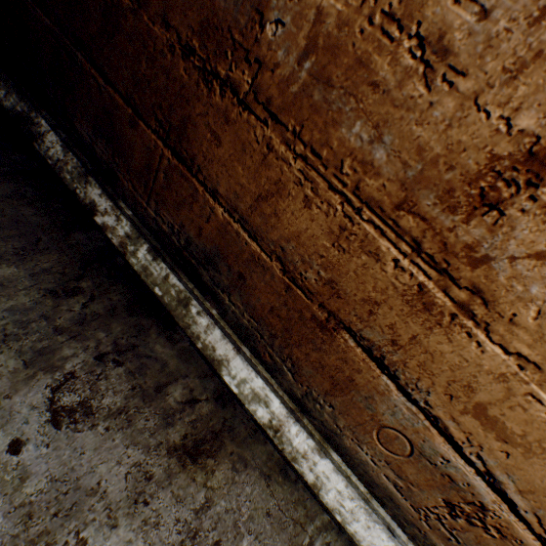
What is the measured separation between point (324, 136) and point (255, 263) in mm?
484

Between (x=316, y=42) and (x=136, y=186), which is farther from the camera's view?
(x=136, y=186)

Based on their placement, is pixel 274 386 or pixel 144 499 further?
pixel 274 386

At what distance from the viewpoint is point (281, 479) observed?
1.26 meters

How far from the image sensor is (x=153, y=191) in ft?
4.21

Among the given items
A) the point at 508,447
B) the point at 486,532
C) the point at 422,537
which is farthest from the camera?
the point at 422,537

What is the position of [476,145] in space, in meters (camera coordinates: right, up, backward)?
(0.40, 0.25, -0.62)

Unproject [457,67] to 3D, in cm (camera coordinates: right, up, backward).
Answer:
(35, 39, -59)

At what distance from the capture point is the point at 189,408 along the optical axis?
48.7 inches

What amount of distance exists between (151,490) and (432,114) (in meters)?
1.32

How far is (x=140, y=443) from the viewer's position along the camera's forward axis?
1.09m

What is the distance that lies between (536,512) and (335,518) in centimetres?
67

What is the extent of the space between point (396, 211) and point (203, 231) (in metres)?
0.72

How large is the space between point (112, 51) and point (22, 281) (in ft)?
3.09

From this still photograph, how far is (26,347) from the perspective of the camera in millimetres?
1089

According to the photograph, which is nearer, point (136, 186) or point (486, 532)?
point (486, 532)

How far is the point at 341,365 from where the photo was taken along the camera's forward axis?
1051 mm

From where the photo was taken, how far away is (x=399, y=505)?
3.75 ft

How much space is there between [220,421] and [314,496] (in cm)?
47

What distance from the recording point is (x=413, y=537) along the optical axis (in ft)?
3.83

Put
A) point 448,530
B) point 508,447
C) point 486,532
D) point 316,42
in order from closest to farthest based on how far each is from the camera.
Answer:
point 316,42 < point 508,447 < point 486,532 < point 448,530

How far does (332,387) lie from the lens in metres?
1.11

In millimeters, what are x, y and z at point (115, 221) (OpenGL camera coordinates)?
(-752, 248, -1462)
